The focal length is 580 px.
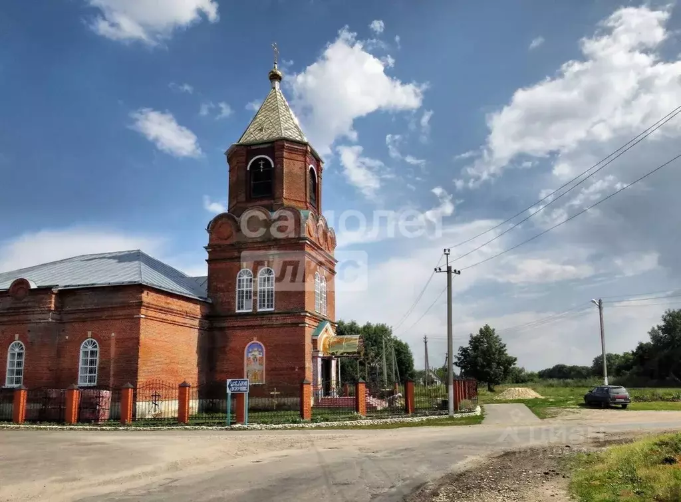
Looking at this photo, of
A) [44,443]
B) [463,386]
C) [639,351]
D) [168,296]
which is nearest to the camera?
[44,443]

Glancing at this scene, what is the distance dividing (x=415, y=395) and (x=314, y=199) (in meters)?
11.2

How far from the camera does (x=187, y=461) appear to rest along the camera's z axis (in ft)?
40.2

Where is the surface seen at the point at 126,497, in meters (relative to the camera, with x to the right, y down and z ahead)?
(-3.27, 3.77, 8.87)

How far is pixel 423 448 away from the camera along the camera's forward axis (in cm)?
1380

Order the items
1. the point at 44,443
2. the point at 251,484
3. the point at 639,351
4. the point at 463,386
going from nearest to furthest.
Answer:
1. the point at 251,484
2. the point at 44,443
3. the point at 463,386
4. the point at 639,351

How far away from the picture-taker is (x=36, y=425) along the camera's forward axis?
21.1m

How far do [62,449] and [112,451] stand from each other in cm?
146

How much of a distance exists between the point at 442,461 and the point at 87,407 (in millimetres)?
15574

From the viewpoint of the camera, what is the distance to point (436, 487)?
9422 mm

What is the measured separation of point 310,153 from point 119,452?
1910 centimetres

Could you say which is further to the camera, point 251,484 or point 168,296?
point 168,296

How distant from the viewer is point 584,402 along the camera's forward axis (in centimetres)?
3275

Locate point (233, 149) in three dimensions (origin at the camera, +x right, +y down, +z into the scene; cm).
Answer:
(-549, -520, 2962)

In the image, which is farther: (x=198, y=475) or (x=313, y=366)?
(x=313, y=366)

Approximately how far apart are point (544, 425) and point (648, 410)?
10.1 metres

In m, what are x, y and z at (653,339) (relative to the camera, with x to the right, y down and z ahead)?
(32.06, 9.06, 59.41)

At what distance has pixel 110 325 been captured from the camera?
77.3ft

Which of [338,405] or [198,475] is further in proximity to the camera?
[338,405]

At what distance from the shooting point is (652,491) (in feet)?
25.9

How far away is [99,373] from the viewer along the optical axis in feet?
76.5

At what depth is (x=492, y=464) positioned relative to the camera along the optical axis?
11523 mm

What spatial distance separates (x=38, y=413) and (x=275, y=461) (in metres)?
15.2
